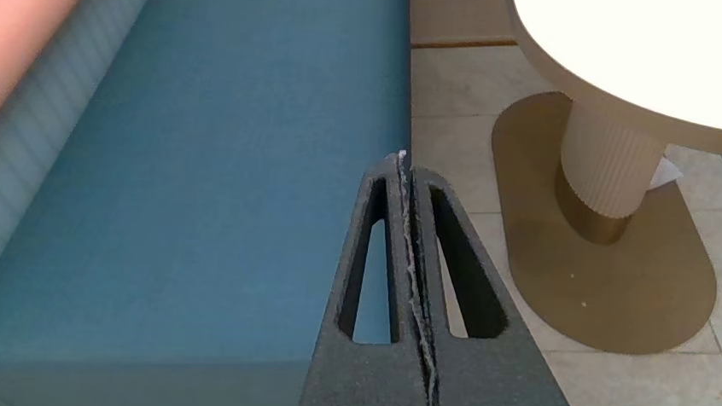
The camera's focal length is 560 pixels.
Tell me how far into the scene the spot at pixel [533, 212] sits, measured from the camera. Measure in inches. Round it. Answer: 48 inches
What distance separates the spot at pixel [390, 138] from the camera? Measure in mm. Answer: 736 millimetres
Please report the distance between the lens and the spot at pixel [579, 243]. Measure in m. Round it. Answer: 1.15 metres
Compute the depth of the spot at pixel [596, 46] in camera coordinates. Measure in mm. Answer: 376 millimetres
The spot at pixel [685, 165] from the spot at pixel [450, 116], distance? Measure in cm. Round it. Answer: 55 centimetres
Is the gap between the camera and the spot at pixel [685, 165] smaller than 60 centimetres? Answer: no
